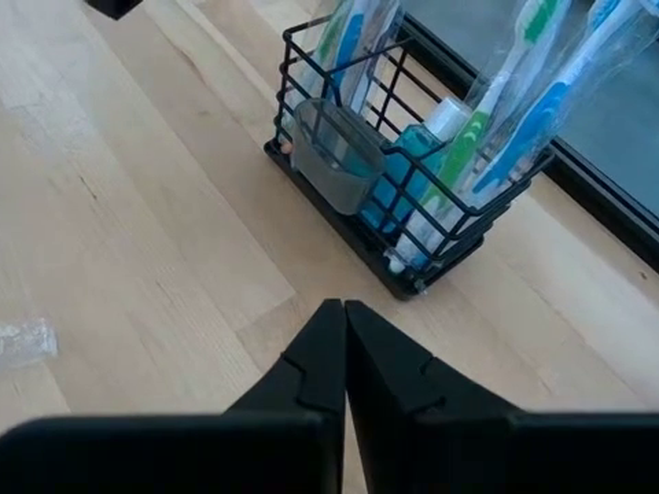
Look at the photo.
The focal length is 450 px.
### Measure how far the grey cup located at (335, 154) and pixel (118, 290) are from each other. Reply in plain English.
About 15.1cm apart.

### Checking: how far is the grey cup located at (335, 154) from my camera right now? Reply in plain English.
Depth: 24.4cm.

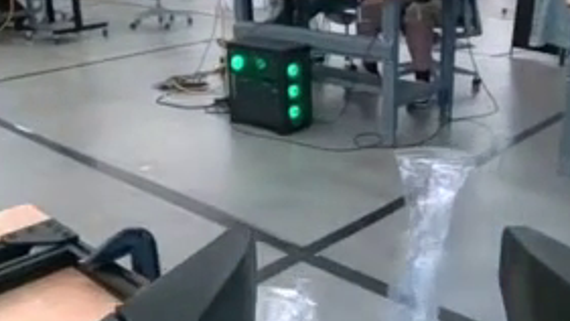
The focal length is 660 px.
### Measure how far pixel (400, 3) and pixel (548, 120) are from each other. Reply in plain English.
About 115.7cm apart.

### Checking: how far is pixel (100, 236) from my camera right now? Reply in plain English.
Depth: 260.0cm.

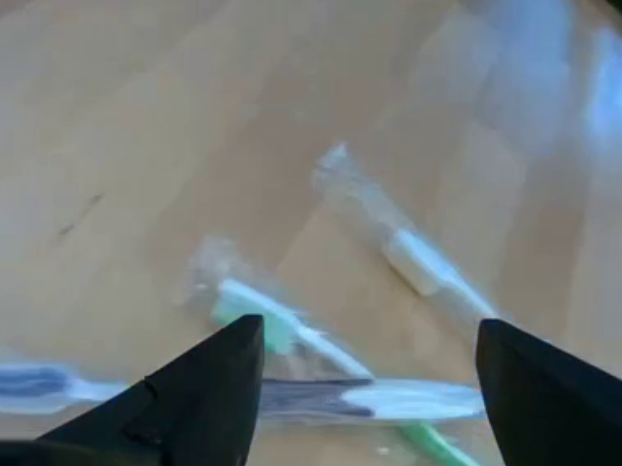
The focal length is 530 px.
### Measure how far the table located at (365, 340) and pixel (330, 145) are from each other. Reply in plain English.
About 9.4cm apart.

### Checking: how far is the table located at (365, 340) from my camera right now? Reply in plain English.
Depth: 21.1cm.

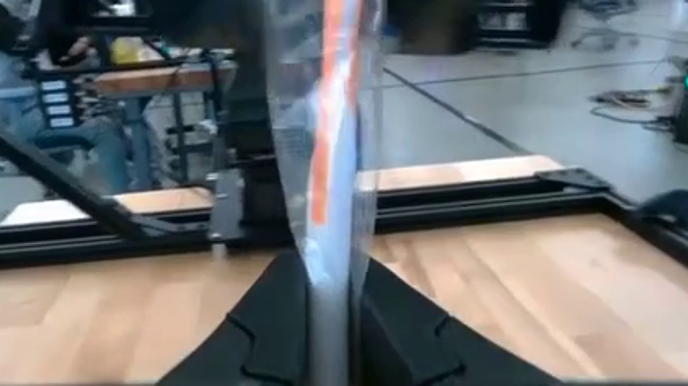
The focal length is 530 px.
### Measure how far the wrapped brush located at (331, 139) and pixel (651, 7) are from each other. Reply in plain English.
About 654.8cm apart.

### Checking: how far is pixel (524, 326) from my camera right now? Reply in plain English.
Depth: 43.1cm.

